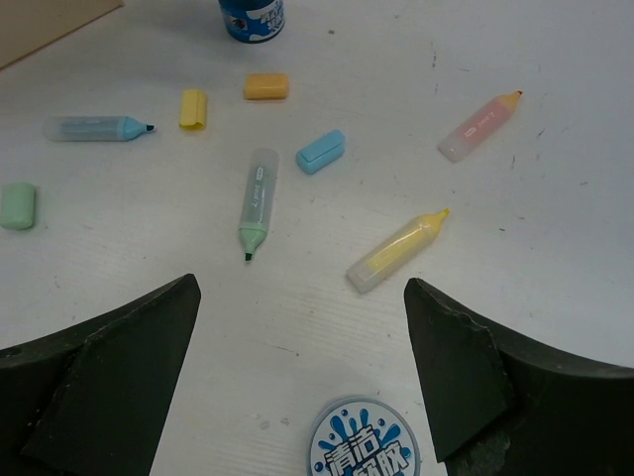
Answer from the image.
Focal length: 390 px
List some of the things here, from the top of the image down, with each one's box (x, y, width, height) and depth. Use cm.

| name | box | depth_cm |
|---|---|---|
| yellow marker | [244, 73, 45, 27] | 36.6 |
| yellow marker cap | [179, 89, 29, 42] | 35.9 |
| pink marker | [438, 90, 84, 73] | 35.7 |
| blue marker | [44, 116, 111, 26] | 35.8 |
| blue container | [296, 129, 49, 46] | 34.3 |
| green marker | [239, 149, 40, 113] | 32.4 |
| yellow marker | [347, 209, 103, 85] | 31.6 |
| round blue white lid | [307, 397, 113, 79] | 21.7 |

